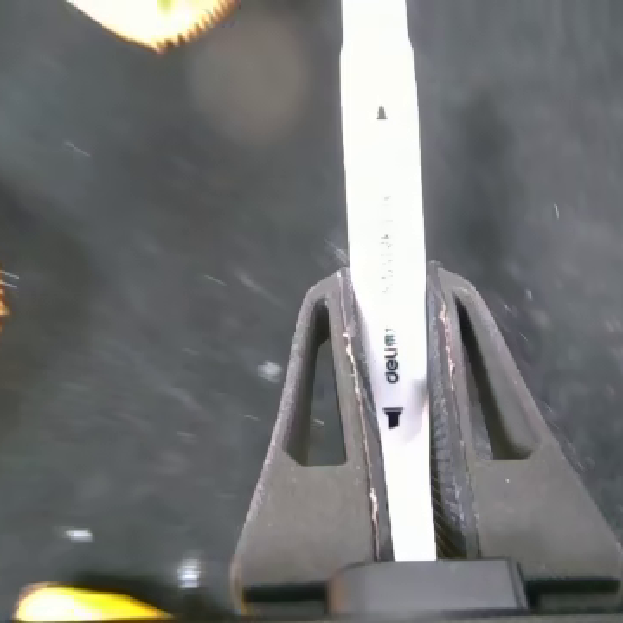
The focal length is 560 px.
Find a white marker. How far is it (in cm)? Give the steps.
Pixel: (376, 57)
Opposite edges: (351, 282), (424, 278)
Size in pixels = √((424 − 351)² + (282 − 278)²) = 73 px
Real size ≈ 1.4 cm
Depth = focal length × real size / size in pixels = 560 × 1.4 / 73 = 10.7 cm
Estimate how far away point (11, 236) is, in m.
0.192
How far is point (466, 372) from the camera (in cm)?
9.7
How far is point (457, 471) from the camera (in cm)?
7.4
